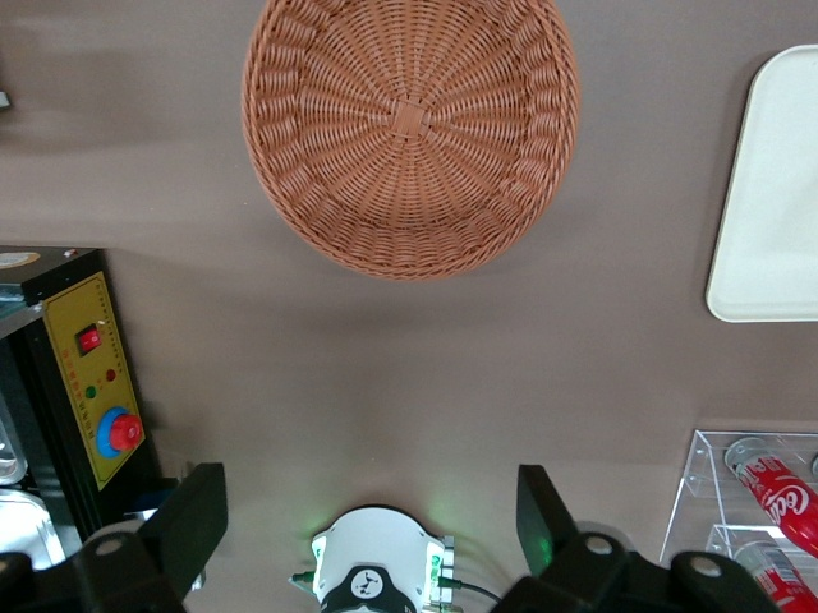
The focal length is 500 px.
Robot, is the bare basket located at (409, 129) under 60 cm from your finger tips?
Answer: yes
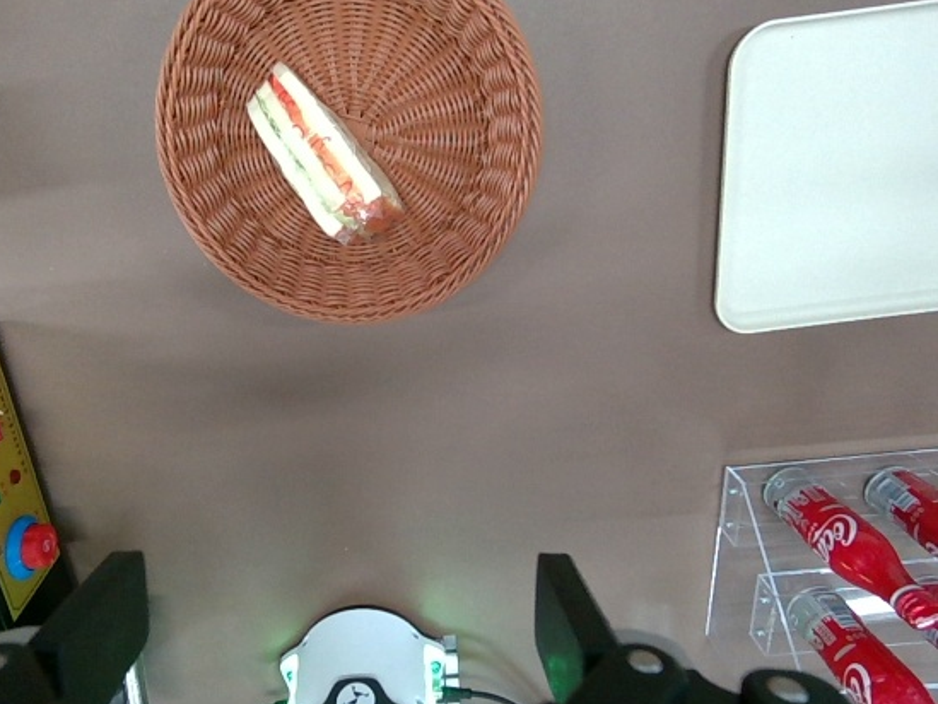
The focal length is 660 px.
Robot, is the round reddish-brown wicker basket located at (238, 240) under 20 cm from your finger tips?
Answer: no
